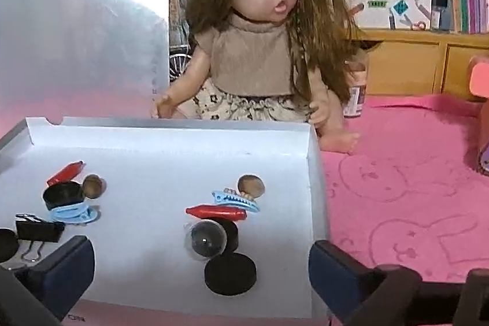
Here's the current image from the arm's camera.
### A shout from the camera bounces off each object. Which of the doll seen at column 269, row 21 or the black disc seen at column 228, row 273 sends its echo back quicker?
the black disc

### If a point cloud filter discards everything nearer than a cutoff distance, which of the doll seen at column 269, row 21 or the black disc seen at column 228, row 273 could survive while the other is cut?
the doll

